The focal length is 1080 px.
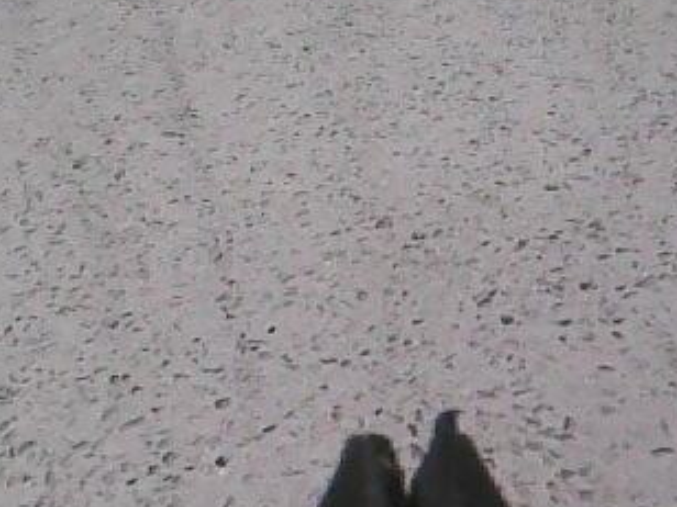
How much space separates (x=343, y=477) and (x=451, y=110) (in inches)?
6.81

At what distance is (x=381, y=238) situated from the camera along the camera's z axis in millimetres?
227

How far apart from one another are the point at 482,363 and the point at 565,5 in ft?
0.482

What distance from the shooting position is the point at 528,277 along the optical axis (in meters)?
0.209

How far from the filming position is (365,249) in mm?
225

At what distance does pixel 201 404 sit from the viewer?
0.196m

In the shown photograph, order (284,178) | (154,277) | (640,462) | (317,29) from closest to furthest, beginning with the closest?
(640,462) < (154,277) < (284,178) < (317,29)

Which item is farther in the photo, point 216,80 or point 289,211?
point 216,80

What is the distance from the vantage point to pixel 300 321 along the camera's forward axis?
0.210m

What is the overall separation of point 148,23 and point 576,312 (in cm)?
18.8

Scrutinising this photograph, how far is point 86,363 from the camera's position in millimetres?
211

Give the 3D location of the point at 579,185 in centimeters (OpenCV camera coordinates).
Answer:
(5.2, -1.5, 23.1)

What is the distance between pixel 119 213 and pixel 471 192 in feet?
0.263

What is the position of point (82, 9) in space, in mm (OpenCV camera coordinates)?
(-82, -78, 351)

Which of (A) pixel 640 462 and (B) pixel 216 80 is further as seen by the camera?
(B) pixel 216 80

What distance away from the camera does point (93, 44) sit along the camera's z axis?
328 millimetres

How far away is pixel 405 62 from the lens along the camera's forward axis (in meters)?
0.288

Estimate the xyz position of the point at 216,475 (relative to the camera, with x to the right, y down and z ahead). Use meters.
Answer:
(-0.020, 0.037, 0.183)

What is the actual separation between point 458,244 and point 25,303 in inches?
3.54

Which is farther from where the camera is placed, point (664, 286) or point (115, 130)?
point (115, 130)

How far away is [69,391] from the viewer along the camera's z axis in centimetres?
20.5

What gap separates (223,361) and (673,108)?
0.401 feet

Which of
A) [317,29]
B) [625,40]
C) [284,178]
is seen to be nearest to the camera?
[284,178]
